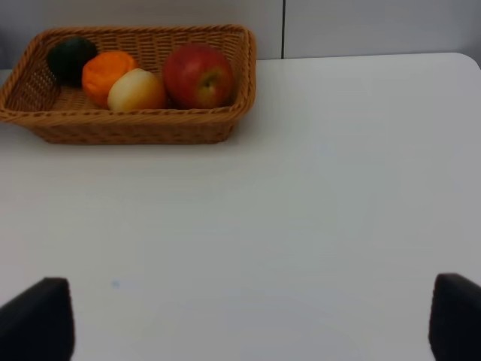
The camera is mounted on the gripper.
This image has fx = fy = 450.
The fingertips would draw even with the tan basket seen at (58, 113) after a forward move of 15.6 inches.
The forward offset of the red apple from the gripper's fingertips along the approach axis is 17.2 inches.
To center on the red apple, the arm must translate left.
In the left-right direction, the tan basket is displaced from the claw by 7.9 inches left.
